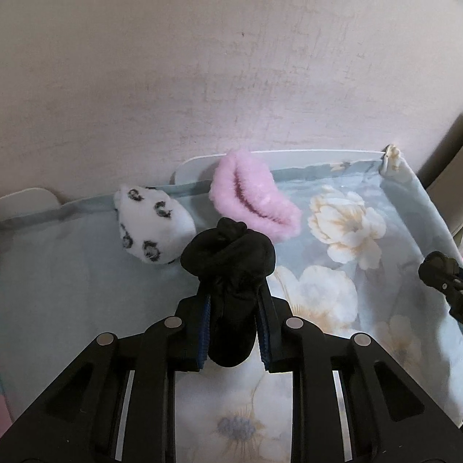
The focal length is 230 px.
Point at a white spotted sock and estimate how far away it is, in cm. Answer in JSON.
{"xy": [153, 227], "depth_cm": 12.2}
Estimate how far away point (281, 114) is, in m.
0.151
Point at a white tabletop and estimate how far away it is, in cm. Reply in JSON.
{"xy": [270, 155], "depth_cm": 18.0}
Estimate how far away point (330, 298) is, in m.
0.157
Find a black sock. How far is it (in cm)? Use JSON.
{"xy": [230, 278], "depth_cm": 10.8}
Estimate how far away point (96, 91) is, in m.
0.093
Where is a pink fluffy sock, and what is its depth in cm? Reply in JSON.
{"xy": [255, 197], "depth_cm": 13.9}
